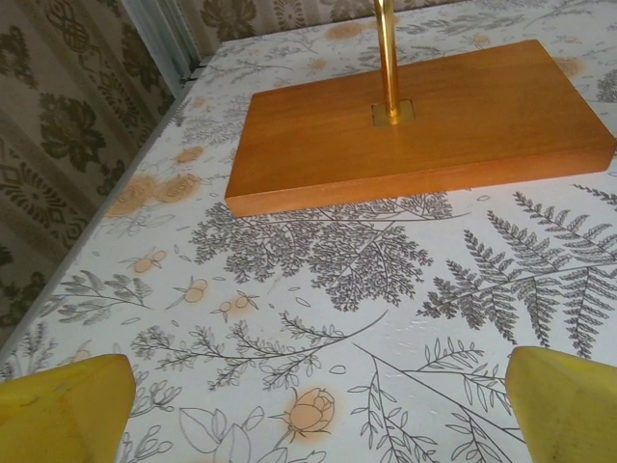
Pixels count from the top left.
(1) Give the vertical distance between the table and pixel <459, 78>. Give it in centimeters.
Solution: 1.8 centimetres.
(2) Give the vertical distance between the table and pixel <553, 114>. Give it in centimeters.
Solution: 1.7 centimetres.
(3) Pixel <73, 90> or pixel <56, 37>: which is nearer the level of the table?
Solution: Pixel <73, 90>.
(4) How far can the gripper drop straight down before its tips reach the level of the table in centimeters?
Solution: 6.9 centimetres.
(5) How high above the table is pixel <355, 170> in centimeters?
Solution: 1.7 centimetres.
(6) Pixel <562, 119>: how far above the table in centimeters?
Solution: 1.7 centimetres.
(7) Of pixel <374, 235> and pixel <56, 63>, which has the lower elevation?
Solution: Pixel <374, 235>.
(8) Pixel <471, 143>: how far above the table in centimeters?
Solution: 1.7 centimetres.
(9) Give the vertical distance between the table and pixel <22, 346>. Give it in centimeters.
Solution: 0.0 centimetres.
